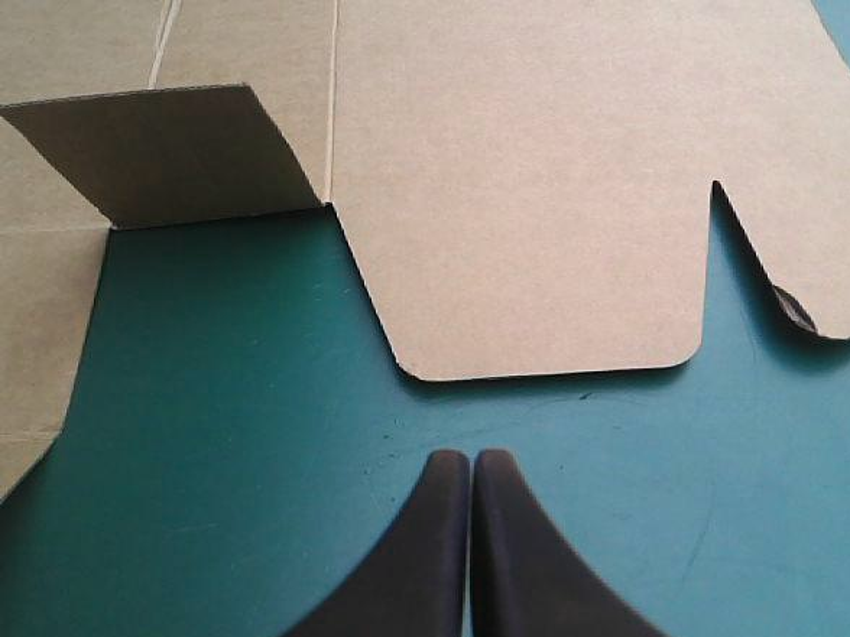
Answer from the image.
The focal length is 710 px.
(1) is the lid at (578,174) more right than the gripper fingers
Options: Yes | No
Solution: Yes
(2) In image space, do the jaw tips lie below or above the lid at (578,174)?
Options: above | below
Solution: below
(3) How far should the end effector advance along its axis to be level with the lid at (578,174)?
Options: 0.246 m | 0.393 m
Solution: 0.246 m
